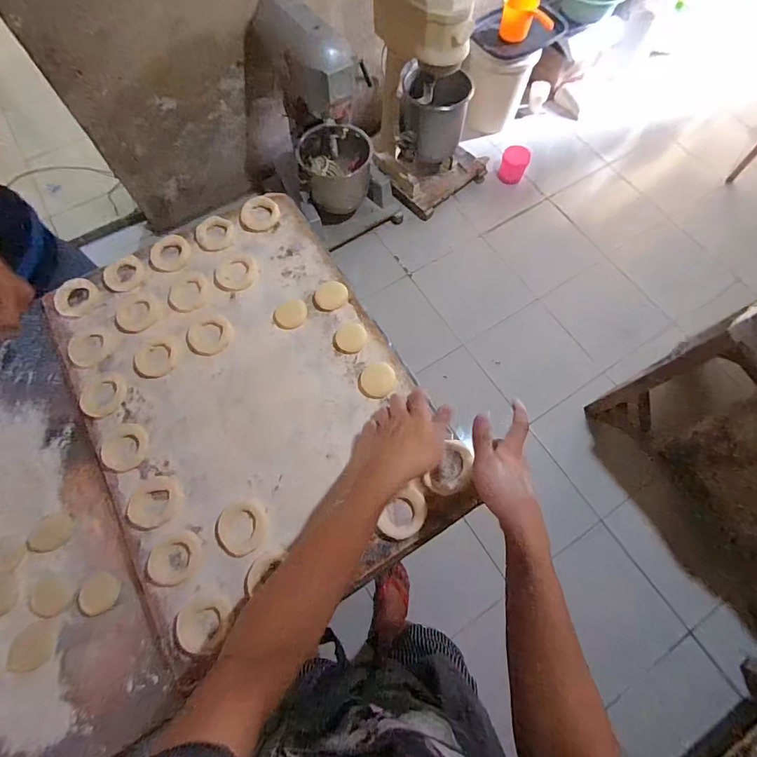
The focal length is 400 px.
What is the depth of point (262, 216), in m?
0.675
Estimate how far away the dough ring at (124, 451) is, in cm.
53.5
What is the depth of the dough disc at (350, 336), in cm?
59.2
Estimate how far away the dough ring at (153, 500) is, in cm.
50.8
